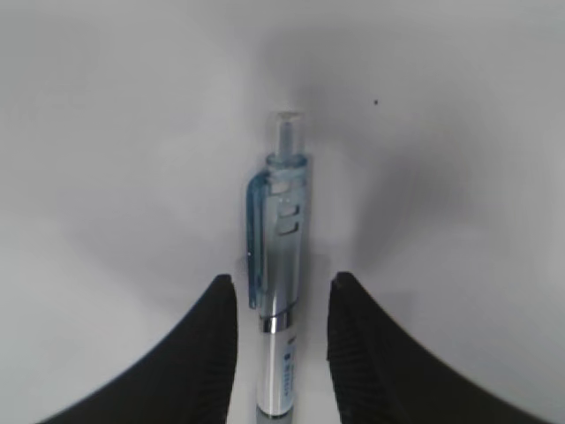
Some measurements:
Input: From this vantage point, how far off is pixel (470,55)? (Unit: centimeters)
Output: about 10.4 centimeters
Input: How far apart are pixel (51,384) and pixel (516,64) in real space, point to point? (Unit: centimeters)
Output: about 17.8 centimeters
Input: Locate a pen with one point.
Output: (281,291)
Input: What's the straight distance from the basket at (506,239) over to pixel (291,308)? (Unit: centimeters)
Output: not in this picture
